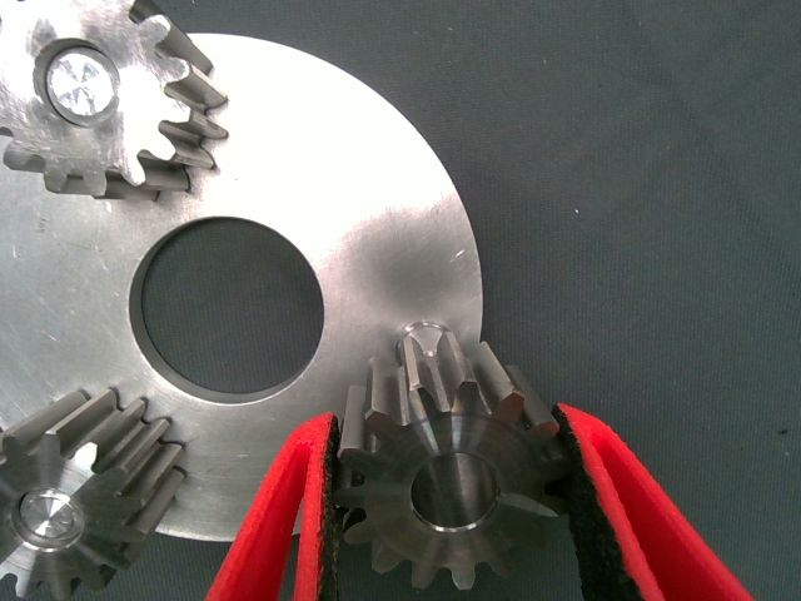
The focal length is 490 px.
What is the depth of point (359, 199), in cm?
12.9
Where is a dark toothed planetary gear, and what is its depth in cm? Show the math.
Position in the image: (452, 453)
Edge pixels: (368, 387), (516, 546)
Apparent span = sqrt((516 - 368)^2 + (546 - 387)^2) = 217 px
Real span ≈ 4.0 cm
Distance = focal length * real span / apparent span = 490 * 4.0 / 217 = 9.0 cm
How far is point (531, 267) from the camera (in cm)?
14.2
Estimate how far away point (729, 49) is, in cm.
13.6
